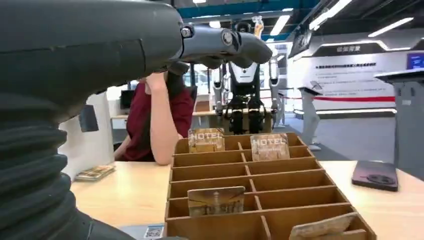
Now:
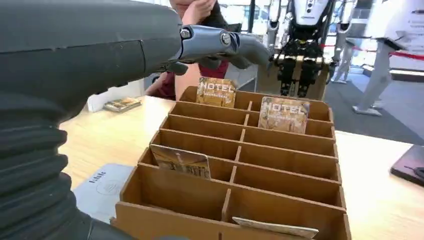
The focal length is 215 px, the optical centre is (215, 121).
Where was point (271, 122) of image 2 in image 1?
[262, 155]
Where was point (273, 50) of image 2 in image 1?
[221, 106]
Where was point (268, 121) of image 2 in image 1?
[260, 155]
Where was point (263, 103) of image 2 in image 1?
[252, 141]
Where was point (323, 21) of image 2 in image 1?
[257, 79]
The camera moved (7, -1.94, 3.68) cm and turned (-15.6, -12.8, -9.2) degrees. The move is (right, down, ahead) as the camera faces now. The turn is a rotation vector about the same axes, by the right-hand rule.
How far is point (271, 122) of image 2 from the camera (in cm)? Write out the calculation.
Match in image 1: (262, 155)
Lens distortion: small
Without the rotation = (262, 155) rotated by (15.6, 12.8, 9.2) degrees = (313, 108)
Parallax in x = 313 - 271 = 42 px
Pixels from centre = 313 - 215 = 98 px
Depth = (focal length · move right - pixels from centre · move ahead) / parallax = (215 · 7 - 98 · 3.68) / 42 = (1505 - 360.64) / 42 = 1144.36 / 42 = 27.2 cm
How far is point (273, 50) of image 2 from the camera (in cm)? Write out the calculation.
Match in image 1: (221, 106)
Lens distortion: small
Without the rotation = (221, 106) rotated by (15.6, 12.8, 9.2) degrees = (280, 48)
Parallax in x = 280 - 273 = 7 px, too small to triangulate
Depth by eye ≈ 203.0 cm
